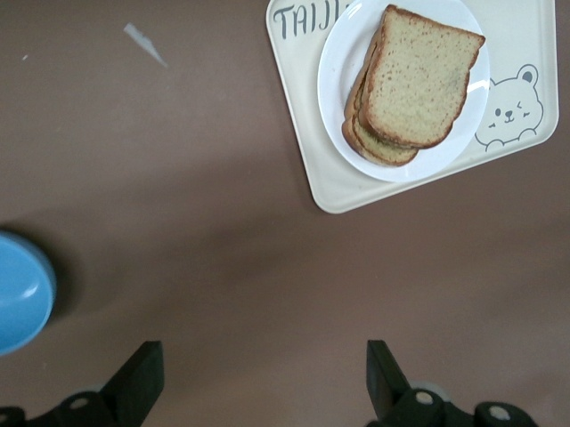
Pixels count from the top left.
1. Tell me the distance from the camera to pixel 306,385. No need to be exact.
About 0.50m.
2. depth from camera for the cream tray at 337,191
No need to be exact.
Roughly 0.45m.
3. Please estimate how far pixel 216,250 lies from the cream tray at 337,191. No need to be exact.
Looks like 0.17m.
4. Pixel 378,302 vs pixel 113,203, which is nearer the lens?
Going with pixel 113,203.
5. How far into the scene is pixel 216,250, counting from the camera? No need to be exact.
The depth is 0.43m.
6. what depth is pixel 312,301 at
No need to be exact.
The depth is 0.48m.
